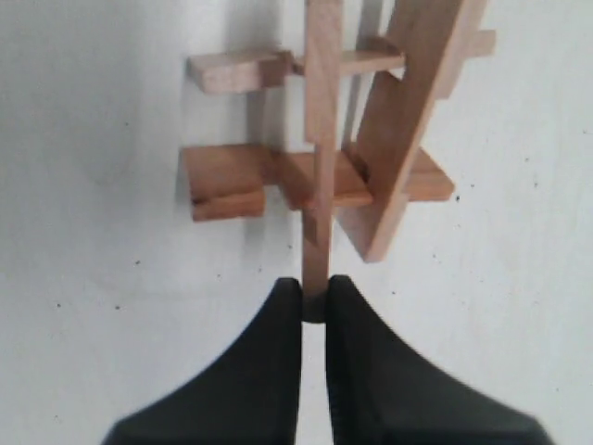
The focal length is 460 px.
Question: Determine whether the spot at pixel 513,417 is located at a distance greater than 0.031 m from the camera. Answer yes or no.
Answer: yes

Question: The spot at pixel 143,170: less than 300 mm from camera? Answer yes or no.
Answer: yes

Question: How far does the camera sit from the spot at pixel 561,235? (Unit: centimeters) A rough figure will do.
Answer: 20 cm

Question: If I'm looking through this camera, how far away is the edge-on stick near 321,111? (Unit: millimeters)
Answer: 96 mm

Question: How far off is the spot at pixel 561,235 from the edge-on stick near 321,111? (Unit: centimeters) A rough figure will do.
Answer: 15 cm

